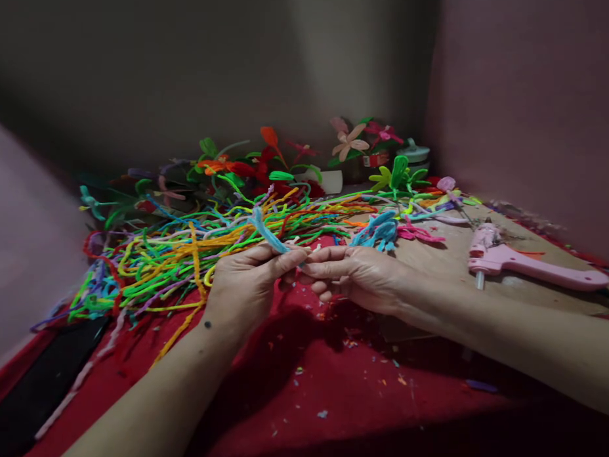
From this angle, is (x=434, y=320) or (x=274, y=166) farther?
(x=274, y=166)

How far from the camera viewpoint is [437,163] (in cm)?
42.2

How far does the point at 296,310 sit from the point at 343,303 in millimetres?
60

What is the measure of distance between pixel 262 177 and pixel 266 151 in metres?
0.09

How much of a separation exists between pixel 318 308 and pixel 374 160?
401mm

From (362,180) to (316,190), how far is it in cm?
13.6

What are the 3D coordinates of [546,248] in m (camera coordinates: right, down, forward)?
(0.314, 0.034, 0.257)

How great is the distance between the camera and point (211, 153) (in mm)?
439

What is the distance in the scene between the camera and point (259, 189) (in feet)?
1.47

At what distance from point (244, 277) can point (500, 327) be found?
0.647ft

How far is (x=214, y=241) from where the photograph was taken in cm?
37.1

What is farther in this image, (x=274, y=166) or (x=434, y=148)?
(x=274, y=166)

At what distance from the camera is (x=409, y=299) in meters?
0.17

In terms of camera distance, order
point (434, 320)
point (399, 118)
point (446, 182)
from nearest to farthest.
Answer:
point (434, 320)
point (446, 182)
point (399, 118)

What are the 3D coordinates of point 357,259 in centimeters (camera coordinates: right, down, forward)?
(5.1, 3.9, 19.8)

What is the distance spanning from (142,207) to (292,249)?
0.45 metres

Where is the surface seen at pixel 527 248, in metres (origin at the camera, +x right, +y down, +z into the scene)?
(0.294, 0.035, 0.262)

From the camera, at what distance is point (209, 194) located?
0.49 m

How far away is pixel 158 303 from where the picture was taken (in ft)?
1.08

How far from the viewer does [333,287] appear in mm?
223

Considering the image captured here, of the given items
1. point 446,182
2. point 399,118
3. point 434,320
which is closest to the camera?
point 434,320

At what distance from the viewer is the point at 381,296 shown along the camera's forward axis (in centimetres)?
18.0
